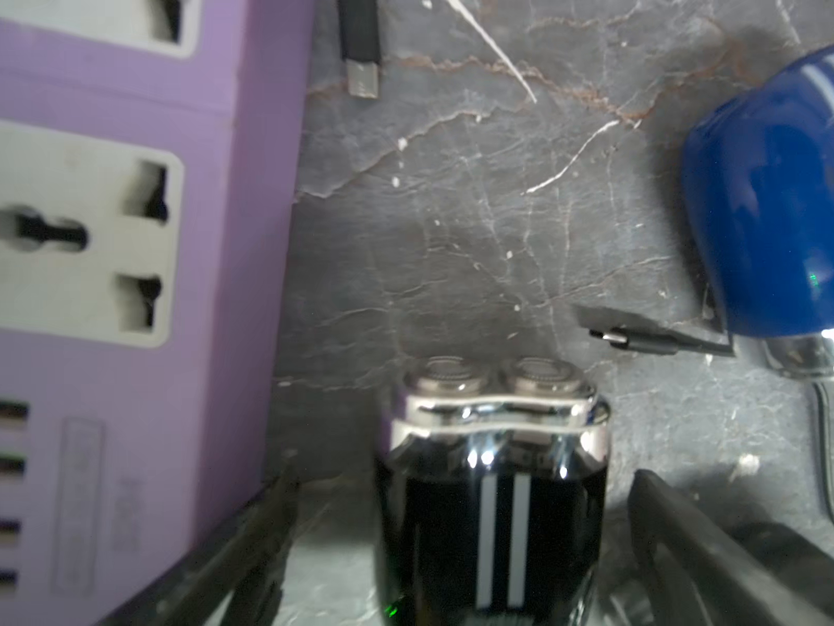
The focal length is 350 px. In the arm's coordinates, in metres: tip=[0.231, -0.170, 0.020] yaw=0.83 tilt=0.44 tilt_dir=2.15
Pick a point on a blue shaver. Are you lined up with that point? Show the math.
Blue shaver: pixel (820, 207)
Going straight down, the gripper lands at: (462, 496)
Gap right in the image ≈ 0.076 m
Gap up in the image ≈ 0.070 m
Image right, in the arm's axes = (cos(yaw), sin(yaw)) = (cos(0.83), sin(0.83)) = (0.675, 0.738)
Image up, in the arm's axes = (-sin(yaw), cos(yaw)) = (-0.738, 0.675)
Move = gap right · image right + gap up · image up = 0.076 · (0.675, 0.738) + 0.070 · (-0.738, 0.675) = (0.000, 0.103) m
Target = tip + move = (0.231, -0.170) + (0.000, 0.103) = (0.231, -0.067) m
Distance to move = √(0.000² + 0.103²) = 0.103 m
Lined up (within 0.02 m)? 0.103 ≥ 0.02, so no
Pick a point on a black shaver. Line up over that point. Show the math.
Black shaver: pixel (489, 504)
Going straight down, the gripper lands at: (462, 496)
Gap right in the image ≈ 0.003 m
Gap up in the image ≈ 0.012 m, after correcting for the viewing angle (in raw pixels, the point is below the landing spot)
Image right, in the arm's axes = (cos(yaw), sin(yaw)) = (cos(0.83), sin(0.83)) = (0.675, 0.738)
Image up, in the arm's axes = (-sin(yaw), cos(yaw)) = (-0.738, 0.675)
Move = gap right · image right + gap up · image up = 0.003 · (0.675, 0.738) + 0.012 · (-0.738, 0.675) = (-0.007, 0.010) m
Target = tip + move = (0.231, -0.170) + (-0.007, 0.010) = (0.224, -0.160) m
Distance to move = √((-0.007)² + 0.010²) = 0.012 m
Lined up before moving (within 0.02 m)? 0.012 < 0.02, so yes
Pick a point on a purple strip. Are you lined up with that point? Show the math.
Purple strip: pixel (126, 272)
Going straight down, the gripper lands at: (462, 496)
Gap right in the image ≈ -0.063 m
Gap up in the image ≈ 0.056 m
Image right, in the arm's axes = (cos(yaw), sin(yaw)) = (cos(0.83), sin(0.83)) = (0.675, 0.738)
Image up, in the arm's axes = (-sin(yaw), cos(yaw)) = (-0.738, 0.675)
Move = gap right · image right + gap up · image up = -0.063 · (0.675, 0.738) + 0.056 · (-0.738, 0.675) = (-0.084, -0.009) m
Target = tip + move = (0.231, -0.170) + (-0.084, -0.009) = (0.147, -0.179) m
Distance to move = √((-0.084)² + (-0.009)²) = 0.084 m
Lined up (within 0.02 m)? 0.084 ≥ 0.02, so no
